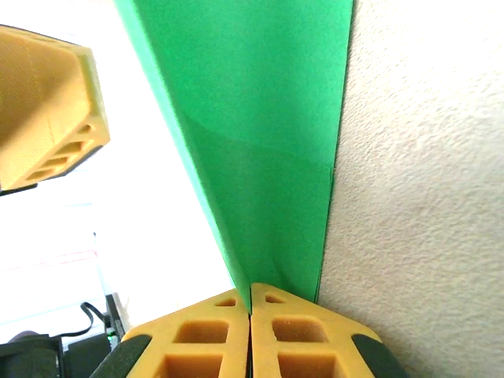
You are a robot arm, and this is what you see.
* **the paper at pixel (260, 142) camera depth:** 8.0 centimetres
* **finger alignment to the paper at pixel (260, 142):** Right: 0.2 centimetres / up: 4.7 centimetres
